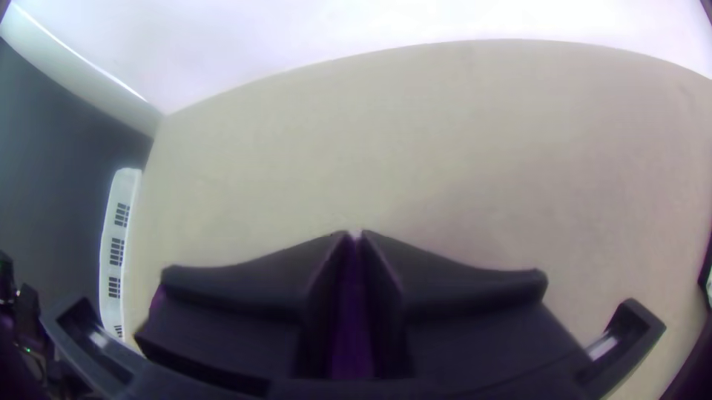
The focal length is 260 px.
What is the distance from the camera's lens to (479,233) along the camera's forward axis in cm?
15.0

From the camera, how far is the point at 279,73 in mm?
298

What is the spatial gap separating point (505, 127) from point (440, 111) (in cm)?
5.3

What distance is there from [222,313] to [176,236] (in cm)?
34.3

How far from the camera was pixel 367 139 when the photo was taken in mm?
209

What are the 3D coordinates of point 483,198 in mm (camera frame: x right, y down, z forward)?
(85, 20, 157)

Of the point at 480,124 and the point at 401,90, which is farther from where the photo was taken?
the point at 401,90

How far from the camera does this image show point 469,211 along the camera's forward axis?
0.16 metres

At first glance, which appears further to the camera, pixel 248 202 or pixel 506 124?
pixel 248 202

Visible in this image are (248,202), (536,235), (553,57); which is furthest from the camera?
(248,202)

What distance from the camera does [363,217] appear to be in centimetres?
18.8

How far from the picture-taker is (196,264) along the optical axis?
248 millimetres

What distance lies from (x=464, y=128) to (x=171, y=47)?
57.7cm

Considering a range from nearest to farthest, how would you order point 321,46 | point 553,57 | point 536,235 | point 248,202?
point 536,235 → point 553,57 → point 248,202 → point 321,46

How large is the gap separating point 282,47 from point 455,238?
1.240 feet

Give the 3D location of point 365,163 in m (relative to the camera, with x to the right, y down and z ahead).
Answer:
(0.007, -0.005, 0.203)

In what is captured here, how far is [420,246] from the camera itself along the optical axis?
164 mm

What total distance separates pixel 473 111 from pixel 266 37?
1.133ft

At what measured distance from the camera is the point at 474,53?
0.644ft

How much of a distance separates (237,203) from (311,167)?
98 millimetres

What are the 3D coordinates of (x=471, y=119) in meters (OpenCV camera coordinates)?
(0.088, -0.038, 0.178)

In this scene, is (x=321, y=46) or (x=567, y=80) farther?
(x=321, y=46)

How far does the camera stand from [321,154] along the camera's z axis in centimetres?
22.4
